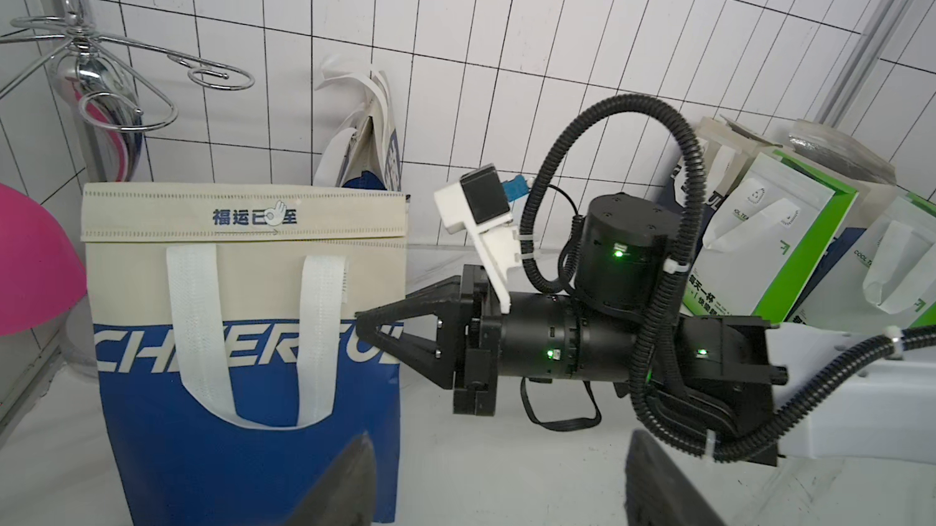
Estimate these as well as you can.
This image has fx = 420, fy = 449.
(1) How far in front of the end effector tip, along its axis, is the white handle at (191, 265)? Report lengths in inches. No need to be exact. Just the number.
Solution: 6
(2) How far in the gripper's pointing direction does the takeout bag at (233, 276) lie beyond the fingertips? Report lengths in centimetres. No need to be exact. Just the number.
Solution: 17
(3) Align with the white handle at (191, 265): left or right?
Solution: left
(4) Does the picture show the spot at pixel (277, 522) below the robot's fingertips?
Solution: Yes
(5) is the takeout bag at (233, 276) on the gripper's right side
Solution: No
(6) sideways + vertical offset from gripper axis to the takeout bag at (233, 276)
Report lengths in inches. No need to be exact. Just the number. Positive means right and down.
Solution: [-7, 3]
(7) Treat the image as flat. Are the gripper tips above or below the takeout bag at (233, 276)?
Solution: Below
